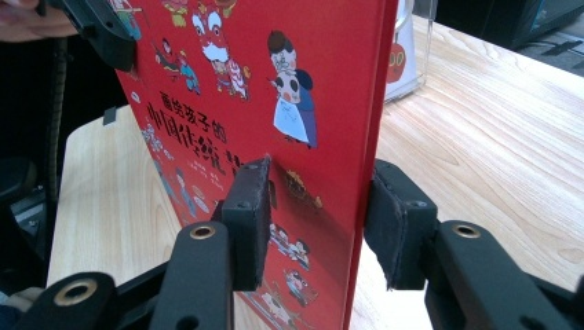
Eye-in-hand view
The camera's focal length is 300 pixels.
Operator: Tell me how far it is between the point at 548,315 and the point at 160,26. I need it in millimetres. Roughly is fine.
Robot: 136
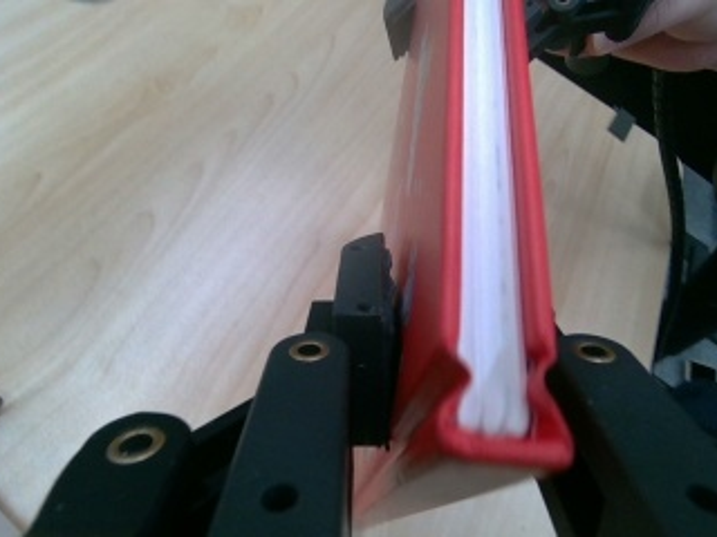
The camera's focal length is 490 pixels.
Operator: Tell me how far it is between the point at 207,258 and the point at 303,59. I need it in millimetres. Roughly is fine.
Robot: 199
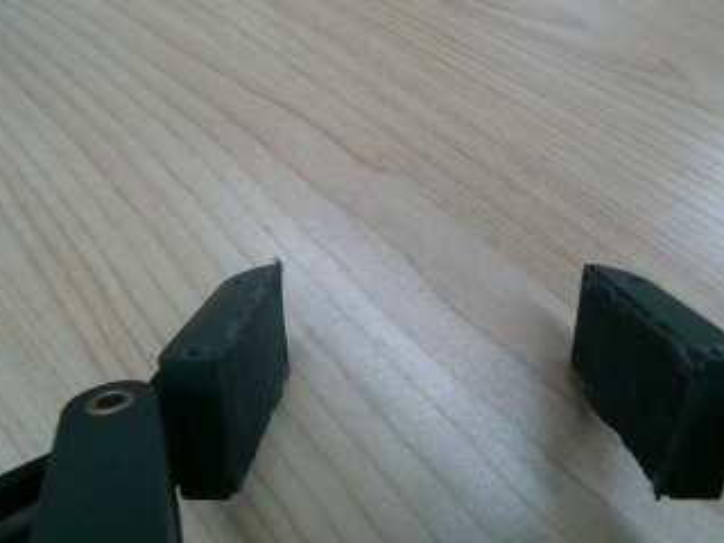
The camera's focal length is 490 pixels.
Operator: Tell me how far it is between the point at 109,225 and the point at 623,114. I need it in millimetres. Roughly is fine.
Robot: 147
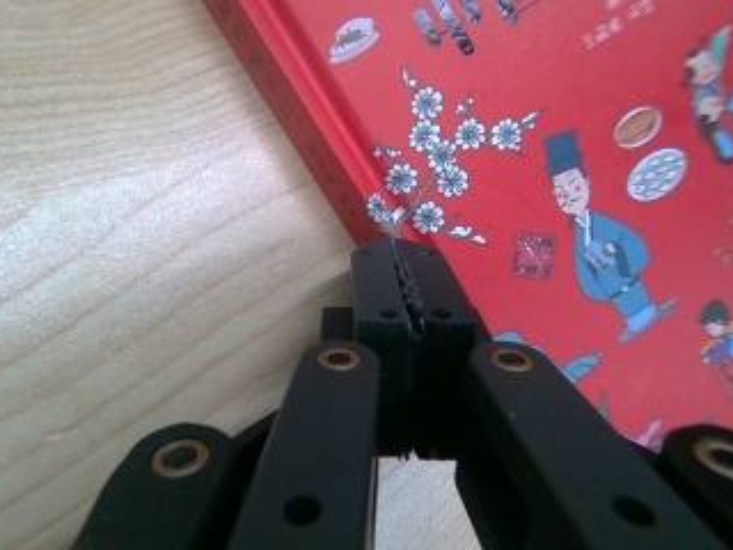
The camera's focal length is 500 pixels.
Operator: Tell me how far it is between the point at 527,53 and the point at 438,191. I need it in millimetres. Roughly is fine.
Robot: 36
